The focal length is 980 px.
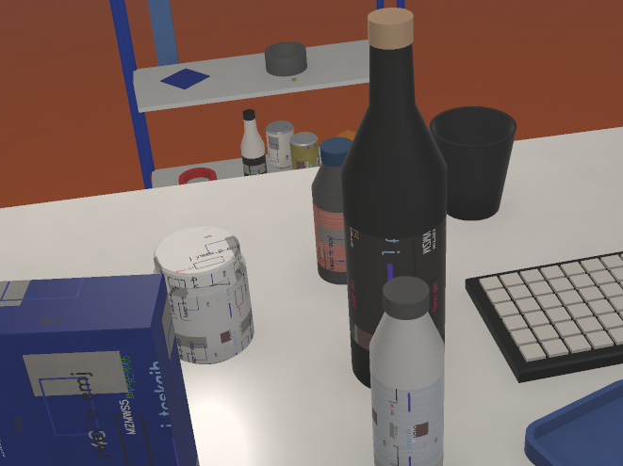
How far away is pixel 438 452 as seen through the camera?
69.1 centimetres

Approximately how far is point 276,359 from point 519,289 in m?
0.22

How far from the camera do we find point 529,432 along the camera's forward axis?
71.1 cm

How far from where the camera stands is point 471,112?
983mm

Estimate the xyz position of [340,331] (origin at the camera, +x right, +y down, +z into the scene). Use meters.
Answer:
(0.025, 0.086, 0.846)

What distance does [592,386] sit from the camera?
2.527 feet

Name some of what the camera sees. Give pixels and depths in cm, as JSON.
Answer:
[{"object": "bottle", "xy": [407, 387], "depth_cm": 64.3}, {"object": "cup", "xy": [474, 163], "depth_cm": 92.8}, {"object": "jar", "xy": [206, 293], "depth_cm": 77.5}]

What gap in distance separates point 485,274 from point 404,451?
0.27 m

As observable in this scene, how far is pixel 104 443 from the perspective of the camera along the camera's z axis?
1.986ft

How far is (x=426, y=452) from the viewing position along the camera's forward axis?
2.230 feet

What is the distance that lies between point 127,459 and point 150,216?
444mm

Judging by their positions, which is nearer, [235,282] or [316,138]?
[235,282]

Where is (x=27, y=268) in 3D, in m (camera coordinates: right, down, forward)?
(-0.280, 0.035, 0.957)

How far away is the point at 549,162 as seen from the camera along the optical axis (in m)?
1.06

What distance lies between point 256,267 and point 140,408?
356 millimetres

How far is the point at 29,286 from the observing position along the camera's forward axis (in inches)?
23.43
